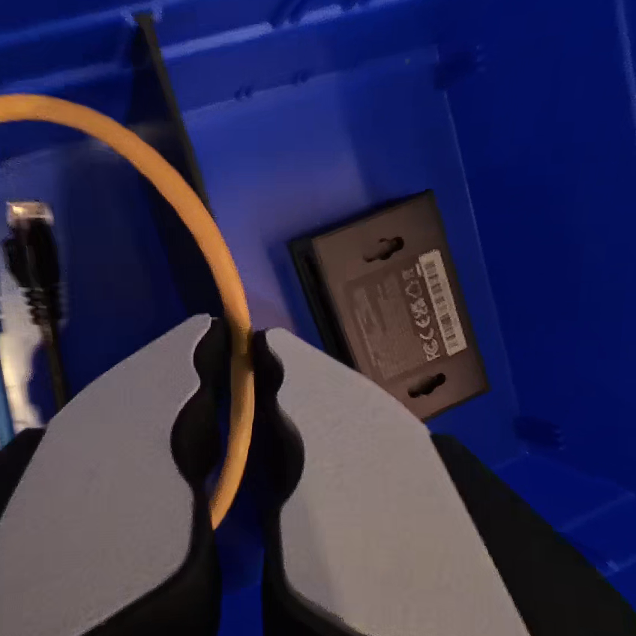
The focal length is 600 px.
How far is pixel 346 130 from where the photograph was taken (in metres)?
0.249

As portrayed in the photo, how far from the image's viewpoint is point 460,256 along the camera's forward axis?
0.891ft

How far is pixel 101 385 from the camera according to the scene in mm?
99

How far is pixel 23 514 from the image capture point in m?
0.072

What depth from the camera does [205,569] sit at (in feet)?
0.229
